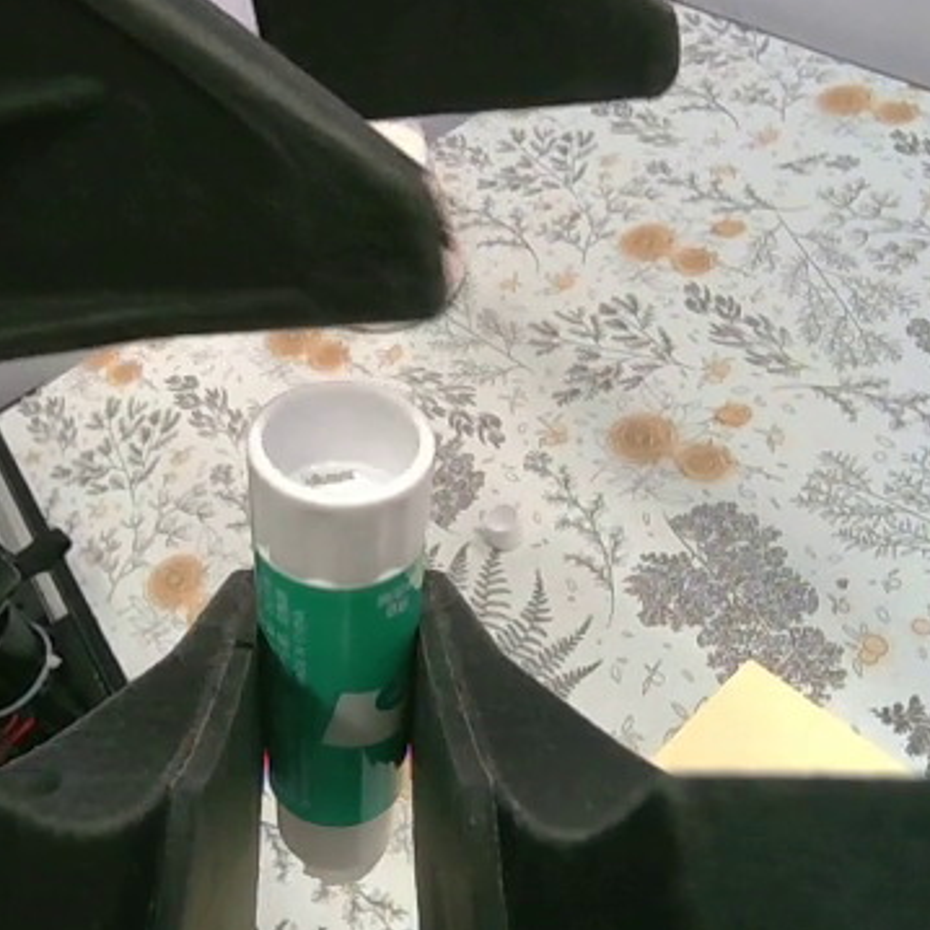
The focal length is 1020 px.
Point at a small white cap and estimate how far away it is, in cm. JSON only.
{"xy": [338, 856], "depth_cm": 14.0}
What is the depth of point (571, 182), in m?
0.793
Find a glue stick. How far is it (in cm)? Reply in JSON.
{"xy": [338, 449], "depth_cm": 11.1}
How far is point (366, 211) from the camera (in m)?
0.088
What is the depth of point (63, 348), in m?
0.104
